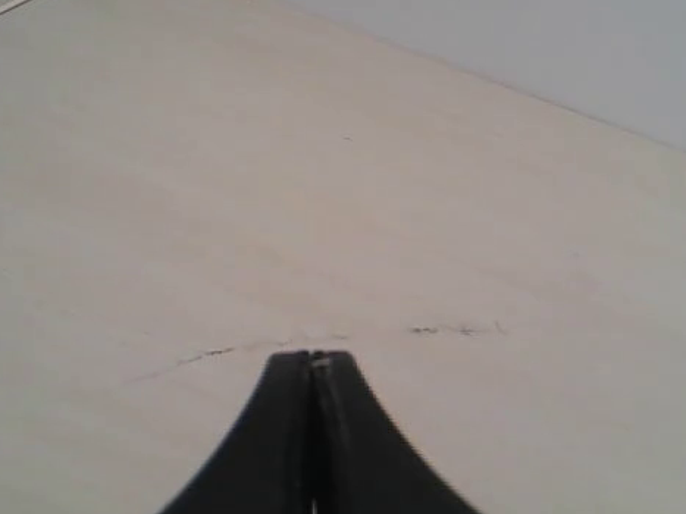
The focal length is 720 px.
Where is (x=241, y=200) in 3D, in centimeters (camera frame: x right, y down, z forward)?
(-5.9, -3.3, 41.6)

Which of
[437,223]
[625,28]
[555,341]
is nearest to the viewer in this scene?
[555,341]

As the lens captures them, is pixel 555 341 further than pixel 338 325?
Yes

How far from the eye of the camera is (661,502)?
1.104ft

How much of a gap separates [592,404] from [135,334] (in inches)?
8.81

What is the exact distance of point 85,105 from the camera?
445 mm

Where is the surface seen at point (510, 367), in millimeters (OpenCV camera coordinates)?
(84, 55, 375)

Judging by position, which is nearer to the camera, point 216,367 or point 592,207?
point 216,367

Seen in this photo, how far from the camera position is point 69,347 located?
306mm

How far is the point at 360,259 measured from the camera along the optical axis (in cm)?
40.7

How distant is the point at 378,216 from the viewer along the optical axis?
0.44 meters

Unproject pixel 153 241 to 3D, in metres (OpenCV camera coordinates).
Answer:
(-0.098, -0.008, 0.369)

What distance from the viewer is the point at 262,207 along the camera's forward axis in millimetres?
415

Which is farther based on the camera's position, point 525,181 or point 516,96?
point 516,96

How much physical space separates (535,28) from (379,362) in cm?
39.0

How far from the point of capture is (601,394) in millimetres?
379

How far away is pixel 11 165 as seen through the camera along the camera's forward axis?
0.38m

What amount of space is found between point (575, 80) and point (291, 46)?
249mm

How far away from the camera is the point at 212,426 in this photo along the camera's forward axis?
29.8cm

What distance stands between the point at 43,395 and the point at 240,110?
262 millimetres

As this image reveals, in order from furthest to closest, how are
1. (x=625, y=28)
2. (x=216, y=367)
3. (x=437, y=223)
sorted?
(x=625, y=28)
(x=437, y=223)
(x=216, y=367)

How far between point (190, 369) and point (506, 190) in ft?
0.92

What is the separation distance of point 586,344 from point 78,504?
272 mm
